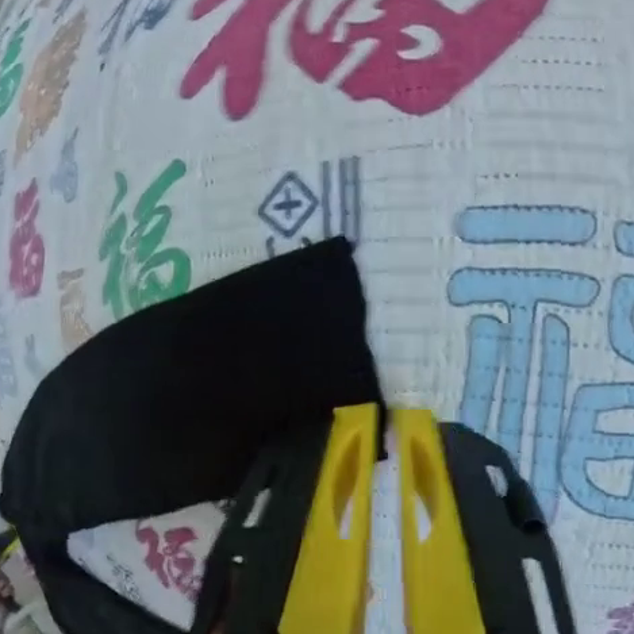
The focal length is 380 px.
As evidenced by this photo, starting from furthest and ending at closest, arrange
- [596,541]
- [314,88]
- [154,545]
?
[154,545] → [314,88] → [596,541]

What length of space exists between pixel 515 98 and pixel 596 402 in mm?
141

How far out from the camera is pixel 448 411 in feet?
0.555

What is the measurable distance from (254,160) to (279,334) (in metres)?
0.097

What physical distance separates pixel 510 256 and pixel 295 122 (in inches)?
5.04

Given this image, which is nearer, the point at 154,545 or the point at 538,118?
the point at 538,118

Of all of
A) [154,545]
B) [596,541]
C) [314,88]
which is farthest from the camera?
[154,545]

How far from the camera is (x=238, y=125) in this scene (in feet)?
0.703

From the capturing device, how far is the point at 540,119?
0.465 feet

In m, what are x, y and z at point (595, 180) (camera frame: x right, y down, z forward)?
(0.112, -0.066, 0.133)

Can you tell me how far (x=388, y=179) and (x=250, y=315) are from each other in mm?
101

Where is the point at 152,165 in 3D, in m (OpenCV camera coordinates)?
(-0.114, -0.108, 0.252)

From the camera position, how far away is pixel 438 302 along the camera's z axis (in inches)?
6.67

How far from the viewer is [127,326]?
0.270m

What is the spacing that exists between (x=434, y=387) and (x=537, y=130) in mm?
127

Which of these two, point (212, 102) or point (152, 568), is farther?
point (152, 568)

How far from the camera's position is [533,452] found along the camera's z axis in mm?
151

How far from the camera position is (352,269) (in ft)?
0.610

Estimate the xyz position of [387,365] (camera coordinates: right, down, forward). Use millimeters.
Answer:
(34, 23, 183)

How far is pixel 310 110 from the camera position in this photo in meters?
0.192

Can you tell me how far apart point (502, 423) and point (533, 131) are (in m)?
0.134

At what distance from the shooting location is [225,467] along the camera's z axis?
0.803 ft

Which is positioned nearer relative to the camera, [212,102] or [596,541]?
[596,541]
